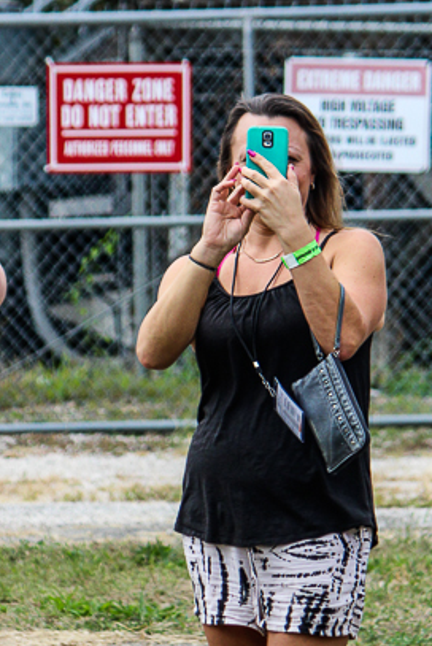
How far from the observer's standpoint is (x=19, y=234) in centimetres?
2549

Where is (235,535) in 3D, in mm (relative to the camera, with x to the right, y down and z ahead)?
(38, 412, 5781)

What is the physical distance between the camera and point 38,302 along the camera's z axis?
24.7 metres

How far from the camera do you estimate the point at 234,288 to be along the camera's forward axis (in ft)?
19.9

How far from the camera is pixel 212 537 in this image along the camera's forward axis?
230 inches

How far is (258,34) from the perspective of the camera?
2768 centimetres

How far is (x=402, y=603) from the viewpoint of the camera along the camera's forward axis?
483 inches

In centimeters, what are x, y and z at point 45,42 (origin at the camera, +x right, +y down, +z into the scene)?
(-161, -264, 2822)

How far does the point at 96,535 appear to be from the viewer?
1534cm

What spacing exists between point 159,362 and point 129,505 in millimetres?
10770

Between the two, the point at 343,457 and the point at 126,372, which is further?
the point at 126,372

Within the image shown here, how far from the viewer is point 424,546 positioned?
47.1 ft

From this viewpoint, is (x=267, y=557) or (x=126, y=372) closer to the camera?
(x=267, y=557)

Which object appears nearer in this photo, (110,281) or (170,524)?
(170,524)

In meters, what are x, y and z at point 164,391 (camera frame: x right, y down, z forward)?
(-0.40, 0.53, 23.31)

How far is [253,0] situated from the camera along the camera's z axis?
28405 millimetres

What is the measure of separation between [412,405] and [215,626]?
713 inches

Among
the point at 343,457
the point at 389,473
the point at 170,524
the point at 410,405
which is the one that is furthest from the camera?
the point at 410,405

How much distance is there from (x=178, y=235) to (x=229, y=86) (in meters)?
2.26

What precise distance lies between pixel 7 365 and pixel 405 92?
6.18m

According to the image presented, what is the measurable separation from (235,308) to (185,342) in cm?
17

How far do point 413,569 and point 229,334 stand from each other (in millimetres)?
7624

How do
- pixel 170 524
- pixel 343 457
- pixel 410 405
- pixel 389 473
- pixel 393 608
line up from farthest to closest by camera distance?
pixel 410 405 > pixel 389 473 > pixel 170 524 > pixel 393 608 > pixel 343 457
